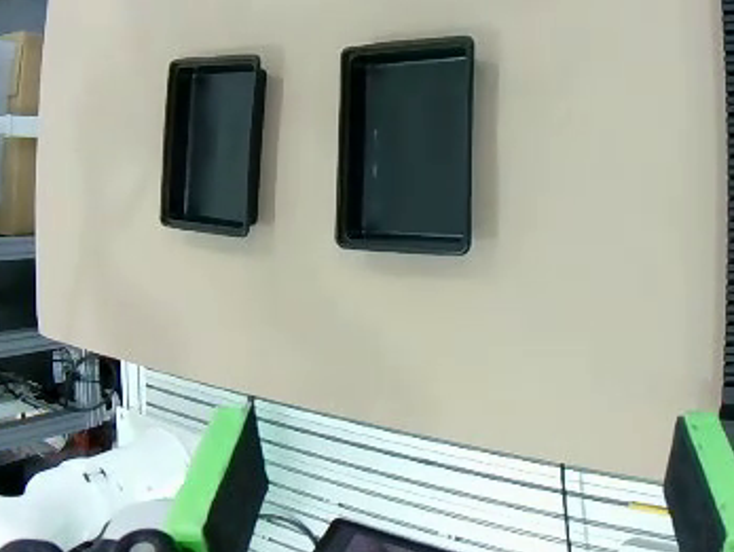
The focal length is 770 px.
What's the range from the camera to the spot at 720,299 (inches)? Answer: approx. 21.6 in
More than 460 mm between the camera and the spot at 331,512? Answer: yes
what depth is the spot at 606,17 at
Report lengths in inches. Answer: approx. 22.8 in
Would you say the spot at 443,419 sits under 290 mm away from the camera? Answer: no
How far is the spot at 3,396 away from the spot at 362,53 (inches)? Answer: approx. 88.0 in
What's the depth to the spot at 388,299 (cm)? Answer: approx. 72.5 cm
